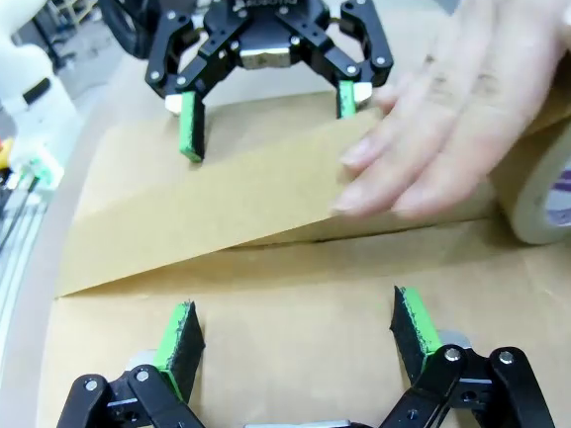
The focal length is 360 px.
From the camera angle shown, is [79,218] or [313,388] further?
[79,218]

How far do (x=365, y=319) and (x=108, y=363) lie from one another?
0.124 m

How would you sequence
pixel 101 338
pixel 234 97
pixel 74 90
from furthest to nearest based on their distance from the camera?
pixel 74 90, pixel 234 97, pixel 101 338

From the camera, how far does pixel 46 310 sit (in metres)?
0.283

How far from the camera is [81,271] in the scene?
18.3 cm

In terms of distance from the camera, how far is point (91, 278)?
0.178 meters

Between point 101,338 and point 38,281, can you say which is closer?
point 101,338

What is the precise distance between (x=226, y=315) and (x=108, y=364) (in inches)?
2.57

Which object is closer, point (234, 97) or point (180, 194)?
point (180, 194)

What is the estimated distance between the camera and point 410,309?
11.8cm

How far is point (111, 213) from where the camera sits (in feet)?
0.637

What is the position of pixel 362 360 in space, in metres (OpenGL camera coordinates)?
(0.033, -0.061, -0.141)

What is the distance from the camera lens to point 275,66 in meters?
0.219

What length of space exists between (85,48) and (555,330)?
3.450 metres

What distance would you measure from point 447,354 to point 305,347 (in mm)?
71

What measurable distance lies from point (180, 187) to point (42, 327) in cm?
22.9

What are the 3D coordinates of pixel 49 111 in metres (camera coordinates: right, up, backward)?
(-0.390, 0.174, -0.496)

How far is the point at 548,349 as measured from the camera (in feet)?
0.413

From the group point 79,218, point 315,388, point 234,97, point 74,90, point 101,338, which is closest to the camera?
point 315,388

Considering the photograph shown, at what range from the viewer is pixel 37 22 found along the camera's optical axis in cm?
228.5

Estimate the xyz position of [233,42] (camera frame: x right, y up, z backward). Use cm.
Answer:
(-3.2, 10.6, -20.5)

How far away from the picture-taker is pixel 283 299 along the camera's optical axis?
162mm

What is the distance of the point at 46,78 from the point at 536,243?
2.111 feet
